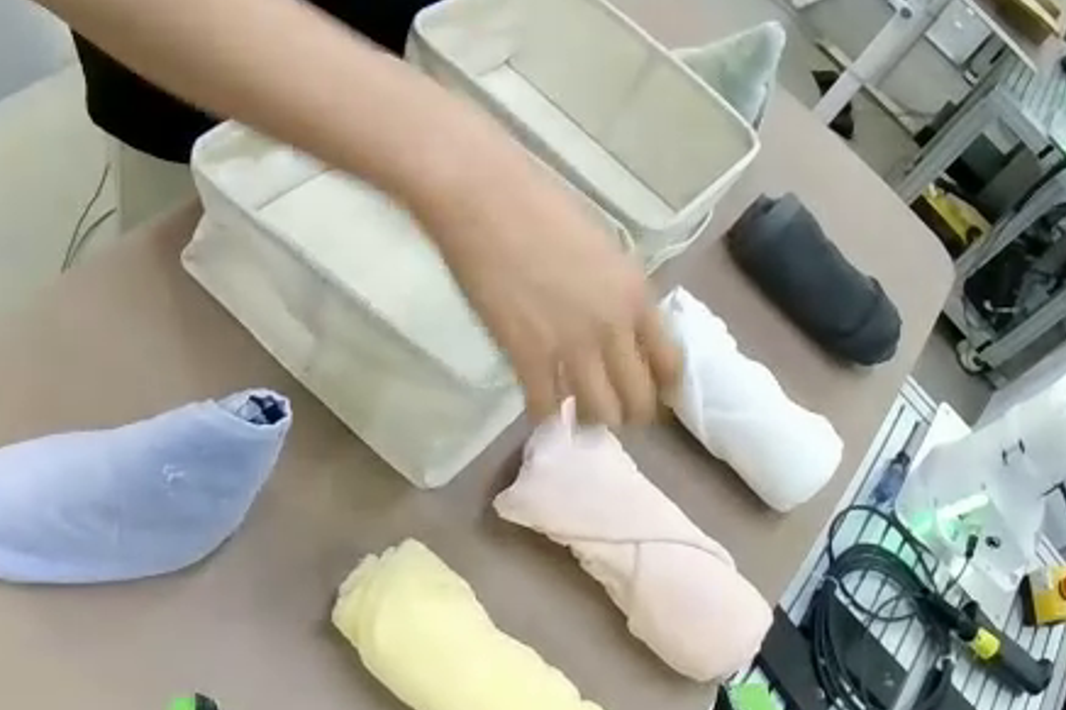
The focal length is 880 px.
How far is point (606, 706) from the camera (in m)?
0.629
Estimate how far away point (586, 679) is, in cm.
63.3
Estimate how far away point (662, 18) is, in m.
1.023
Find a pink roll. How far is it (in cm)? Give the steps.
Pixel: (581, 489)
Edge pixels: (524, 447), (756, 654)
Size in pixels = √((756 − 524)² + (654 − 447)²) = 311 px
Real size ≈ 22.7 cm
Depth = focal length × real size ÷ size in pixels = 880 × 22.7 ÷ 311 = 64.2 cm
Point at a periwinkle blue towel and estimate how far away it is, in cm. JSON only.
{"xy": [132, 501], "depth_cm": 47.8}
